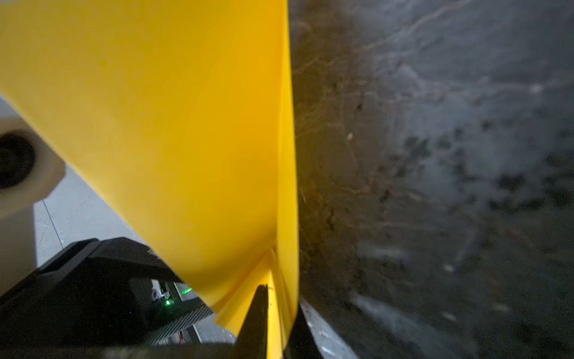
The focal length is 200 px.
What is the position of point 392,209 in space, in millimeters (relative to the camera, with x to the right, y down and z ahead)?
(34, 8, 59)

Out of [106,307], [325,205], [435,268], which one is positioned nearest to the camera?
[435,268]

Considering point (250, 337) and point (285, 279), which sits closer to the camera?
point (250, 337)

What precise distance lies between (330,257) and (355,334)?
0.03 m

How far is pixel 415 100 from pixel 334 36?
0.097ft

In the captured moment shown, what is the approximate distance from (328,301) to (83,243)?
145 millimetres

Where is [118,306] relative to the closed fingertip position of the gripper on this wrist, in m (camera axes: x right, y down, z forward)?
(-0.086, 0.016, 0.018)

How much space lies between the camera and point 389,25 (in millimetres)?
50

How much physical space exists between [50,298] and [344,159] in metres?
0.13

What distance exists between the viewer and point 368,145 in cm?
6.0

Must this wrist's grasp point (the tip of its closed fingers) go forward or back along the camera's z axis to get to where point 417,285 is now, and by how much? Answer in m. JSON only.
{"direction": "back", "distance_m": 0.036}

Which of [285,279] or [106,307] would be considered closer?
[285,279]

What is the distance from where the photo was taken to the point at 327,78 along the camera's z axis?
2.57 inches

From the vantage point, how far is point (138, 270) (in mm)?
107

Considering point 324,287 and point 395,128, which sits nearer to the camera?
point 395,128

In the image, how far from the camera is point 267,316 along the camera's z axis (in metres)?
0.07

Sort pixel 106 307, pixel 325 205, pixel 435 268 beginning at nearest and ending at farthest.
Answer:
pixel 435 268, pixel 325 205, pixel 106 307

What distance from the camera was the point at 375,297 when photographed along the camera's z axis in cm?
6.9

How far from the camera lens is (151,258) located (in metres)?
0.11

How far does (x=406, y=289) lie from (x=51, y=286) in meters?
0.14

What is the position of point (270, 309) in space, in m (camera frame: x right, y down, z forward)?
(-0.002, 0.055, 0.090)

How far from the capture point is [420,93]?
0.05 metres

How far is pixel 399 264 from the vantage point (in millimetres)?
61

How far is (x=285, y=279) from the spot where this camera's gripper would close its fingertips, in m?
0.01

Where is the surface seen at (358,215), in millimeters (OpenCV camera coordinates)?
(28, 11, 68)

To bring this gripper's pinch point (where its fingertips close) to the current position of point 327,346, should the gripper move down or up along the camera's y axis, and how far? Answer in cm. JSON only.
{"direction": "down", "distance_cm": 2.1}
